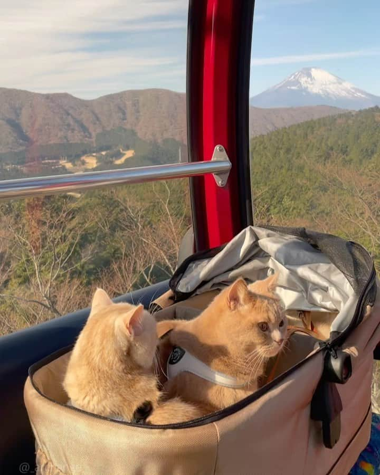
From the viewpoint, the spot at x=51, y=98 is farther than the spot at x=33, y=346 by approximately 0.30 meters.
The Euclidean distance from the orange tabby cat at pixel x=227, y=343 to the white cat harness at pixel x=197, y=368 measures 0.07 meters.
For the spot at x=32, y=97 versus the white cat harness at pixel x=197, y=368, closer to the camera is the white cat harness at pixel x=197, y=368.
The distance between the lens and the orange tabby cat at pixel x=227, y=343 is 1.15 meters.
The range from the camera to the spot at x=74, y=98 is 1.55 meters.
